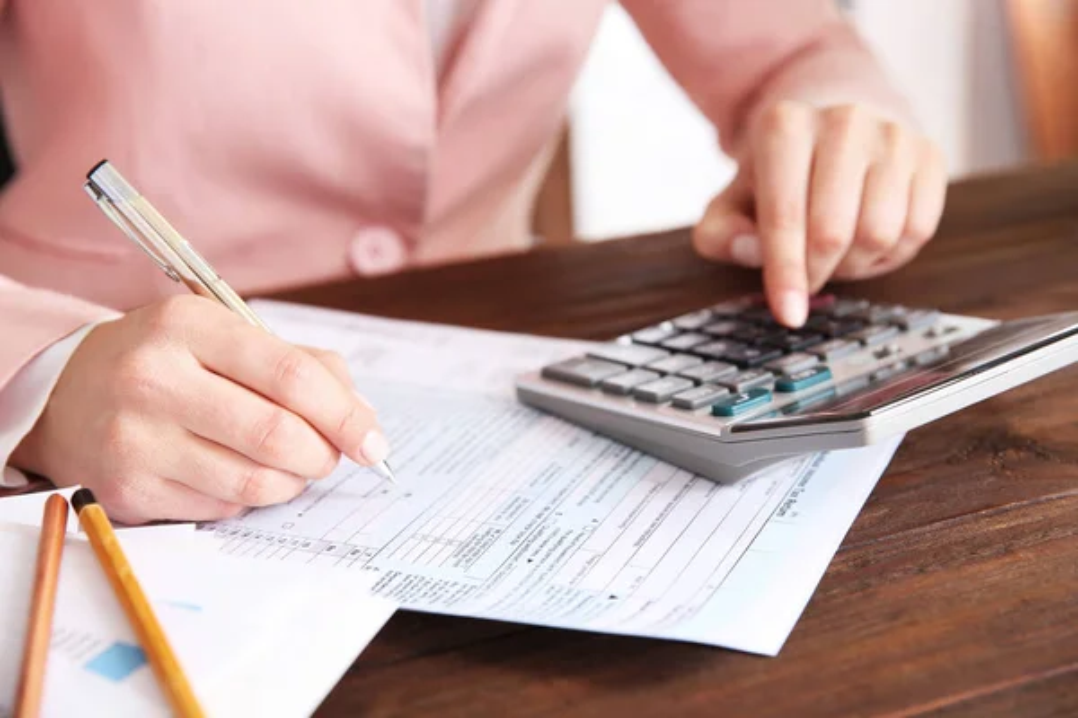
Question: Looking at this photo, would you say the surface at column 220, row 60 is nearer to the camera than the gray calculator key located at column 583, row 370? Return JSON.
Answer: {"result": false}

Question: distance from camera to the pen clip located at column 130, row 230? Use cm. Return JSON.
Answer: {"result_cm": 53.3}

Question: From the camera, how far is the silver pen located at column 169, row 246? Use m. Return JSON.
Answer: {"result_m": 0.530}

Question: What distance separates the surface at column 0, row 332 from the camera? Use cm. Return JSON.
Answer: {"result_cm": 56.7}

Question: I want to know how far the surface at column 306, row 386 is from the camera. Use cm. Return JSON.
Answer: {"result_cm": 50.8}

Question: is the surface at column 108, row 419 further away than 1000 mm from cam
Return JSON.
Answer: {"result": false}

